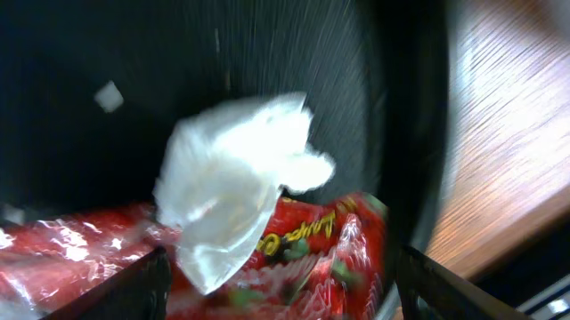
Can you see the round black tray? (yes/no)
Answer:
yes
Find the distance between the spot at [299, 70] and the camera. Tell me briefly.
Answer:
I'd say 10.1 cm.
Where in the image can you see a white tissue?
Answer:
[232, 196]
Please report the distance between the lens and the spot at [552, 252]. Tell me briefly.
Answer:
The camera is 14.9 cm from the spot at [552, 252].
